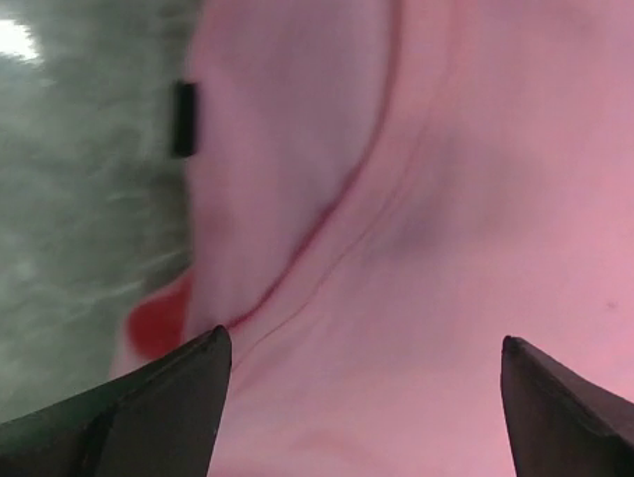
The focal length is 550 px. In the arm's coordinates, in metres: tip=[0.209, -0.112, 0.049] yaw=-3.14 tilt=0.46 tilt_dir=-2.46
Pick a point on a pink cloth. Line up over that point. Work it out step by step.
Pink cloth: at (563, 144)
Where the gripper would land: (323, 265)
Offset right in the picture ~ 0.085 m
Offset up in the picture ~ 0.033 m
Picture right, in the arm's axes = (cos(yaw), sin(yaw)) = (cos(-3.14), sin(-3.14)) = (-1.000, -0.002)
Picture up, in the arm's axes = (-sin(yaw), cos(yaw)) = (0.002, -1.000)
Move = offset right * picture right + offset up * picture up = 0.085 * (-1.000, -0.002) + 0.033 * (0.002, -1.000) = (-0.085, -0.033) m
Target = tip + move = (0.209, -0.112) + (-0.085, -0.033) = (0.124, -0.145) m
Distance to move = sqrt((-0.085)**2 + (-0.033)**2) = 0.091 m
Lined up to begin with (within 0.02 m)? 0.091 >= 0.02, so no
